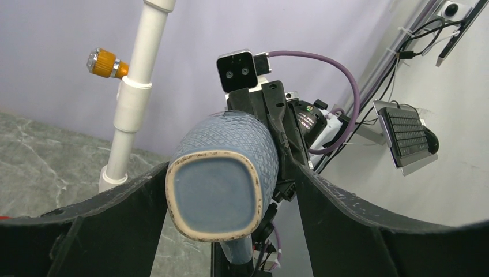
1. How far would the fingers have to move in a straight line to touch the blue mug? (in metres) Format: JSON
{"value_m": 0.040}
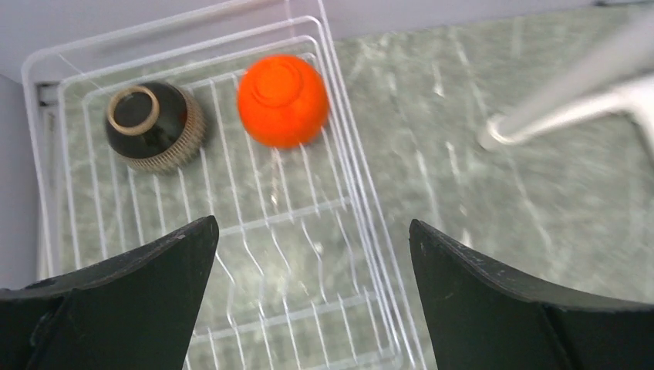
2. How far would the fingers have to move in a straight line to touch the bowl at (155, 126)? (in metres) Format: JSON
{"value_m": 0.284}
